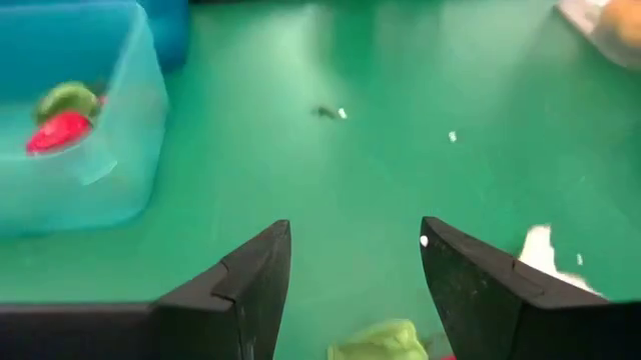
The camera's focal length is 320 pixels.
Input: gripper cam: up or down to line up with the green chili at 376,339?
Output: Down
Input: Is the green chili at 376,339 left or right of the robot hand?
Output: Right
Input: Distance the end effector must still advance to draw level with the green chili at 376,339?
Output: About 0.012 m
